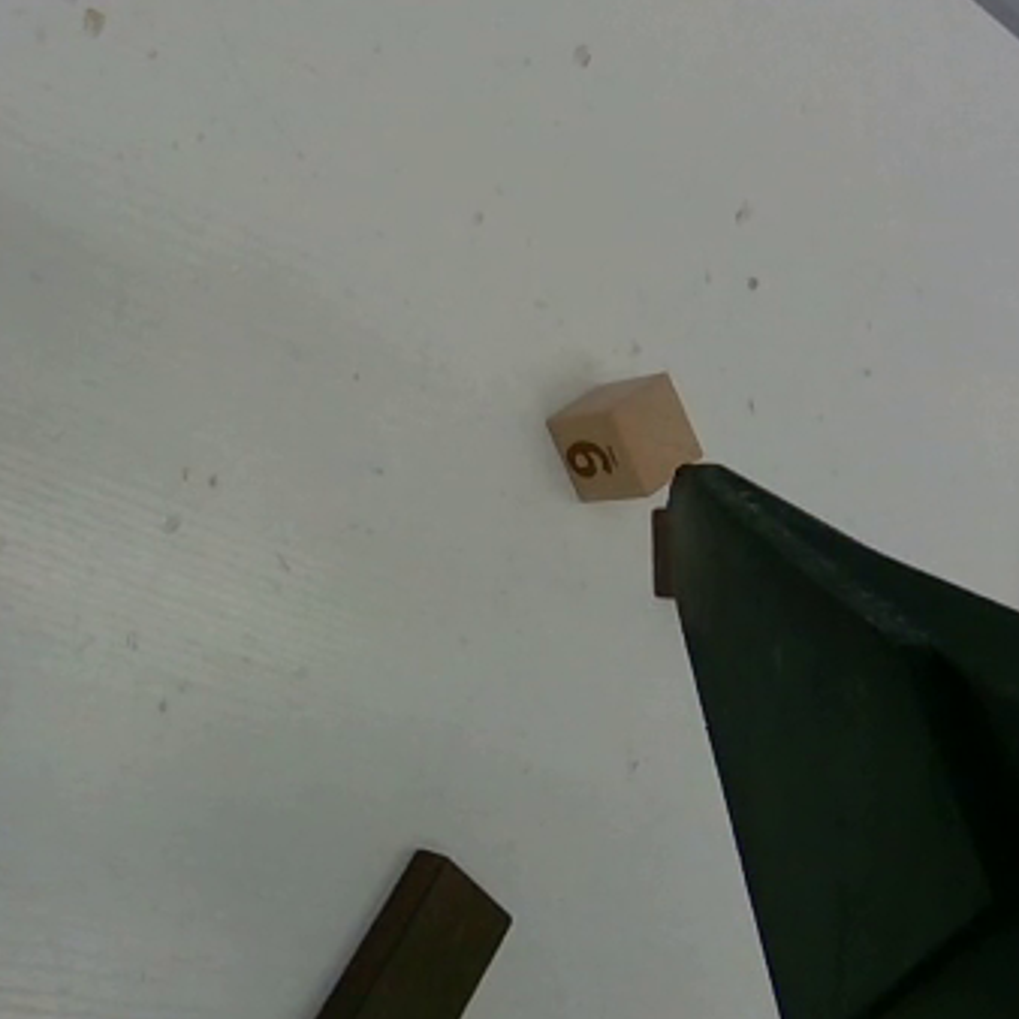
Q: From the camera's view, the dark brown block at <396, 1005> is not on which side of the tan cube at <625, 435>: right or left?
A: right
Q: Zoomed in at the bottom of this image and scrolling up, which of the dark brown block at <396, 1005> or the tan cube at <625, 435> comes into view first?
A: the dark brown block
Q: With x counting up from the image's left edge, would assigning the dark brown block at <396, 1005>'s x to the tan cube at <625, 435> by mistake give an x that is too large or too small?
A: too small
